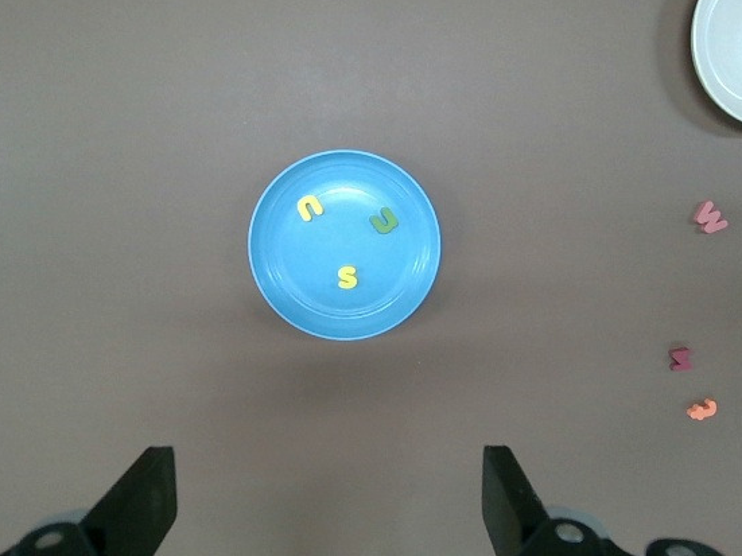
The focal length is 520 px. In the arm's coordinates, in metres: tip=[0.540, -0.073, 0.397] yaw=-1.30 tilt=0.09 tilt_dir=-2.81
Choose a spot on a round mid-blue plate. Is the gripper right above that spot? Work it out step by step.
Round mid-blue plate: at (342, 230)
Where the gripper would land: (351, 252)
Error right in the picture ≈ -0.008 m
Error up in the picture ≈ 0.022 m
Picture right, in the arm's axes = (cos(yaw), sin(yaw)) = (cos(-1.30), sin(-1.30)) = (0.267, -0.964)
Picture up, in the arm's axes = (-sin(yaw), cos(yaw)) = (0.964, 0.267)
Move = error right × picture right + error up × picture up = -0.008 × (0.267, -0.964) + 0.022 × (0.964, 0.267) = (0.019, 0.014) m
New position = tip + move = (0.540, -0.073) + (0.019, 0.014) = (0.559, -0.059) m
Length of the move = √(0.019² + 0.014²) = 0.024 m
Lined up (within 0.02 m)? 0.024 ≥ 0.02, so no
